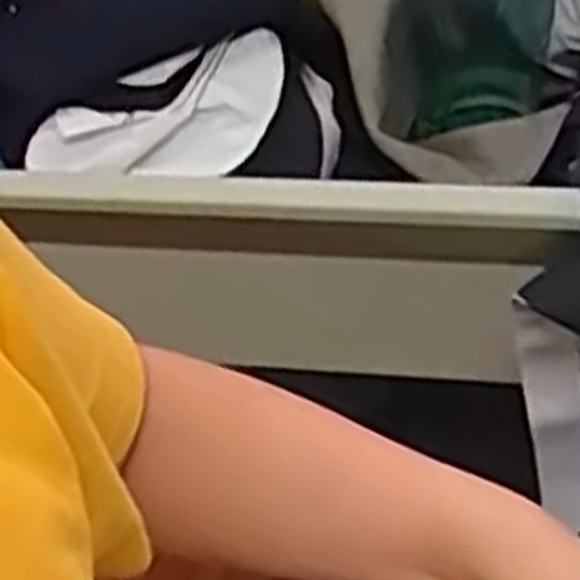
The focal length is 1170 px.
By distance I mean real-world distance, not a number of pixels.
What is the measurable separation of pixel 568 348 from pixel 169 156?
0.843ft

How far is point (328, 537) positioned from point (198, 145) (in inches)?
13.00

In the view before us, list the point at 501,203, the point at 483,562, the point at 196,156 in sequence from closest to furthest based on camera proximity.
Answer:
the point at 483,562 → the point at 501,203 → the point at 196,156

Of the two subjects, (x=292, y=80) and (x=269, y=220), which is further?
(x=292, y=80)

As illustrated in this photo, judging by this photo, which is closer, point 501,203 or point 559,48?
point 501,203

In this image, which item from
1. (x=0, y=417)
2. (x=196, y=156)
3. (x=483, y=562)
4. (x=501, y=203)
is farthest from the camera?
(x=196, y=156)

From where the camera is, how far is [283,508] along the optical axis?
43.8 centimetres

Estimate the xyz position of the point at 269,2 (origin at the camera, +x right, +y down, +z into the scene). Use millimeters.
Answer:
(-14, -191, 805)

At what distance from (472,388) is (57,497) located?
0.45 meters

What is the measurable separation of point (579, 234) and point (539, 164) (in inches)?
5.41

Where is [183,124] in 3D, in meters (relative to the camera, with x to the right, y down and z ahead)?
(-0.063, -0.098, 0.708)

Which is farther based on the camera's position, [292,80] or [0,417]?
[292,80]

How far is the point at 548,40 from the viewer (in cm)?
76.3

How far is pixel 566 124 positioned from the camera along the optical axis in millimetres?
712

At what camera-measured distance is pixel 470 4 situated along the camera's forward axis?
0.81m

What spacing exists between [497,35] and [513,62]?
21 mm

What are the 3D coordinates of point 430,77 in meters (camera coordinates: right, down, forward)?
(0.098, -0.148, 0.833)

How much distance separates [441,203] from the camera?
2.049ft

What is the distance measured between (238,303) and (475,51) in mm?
252

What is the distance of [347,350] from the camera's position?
0.73 m

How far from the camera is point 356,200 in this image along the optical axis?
0.63 meters

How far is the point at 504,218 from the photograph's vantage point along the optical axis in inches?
24.43

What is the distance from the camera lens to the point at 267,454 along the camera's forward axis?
17.47 inches
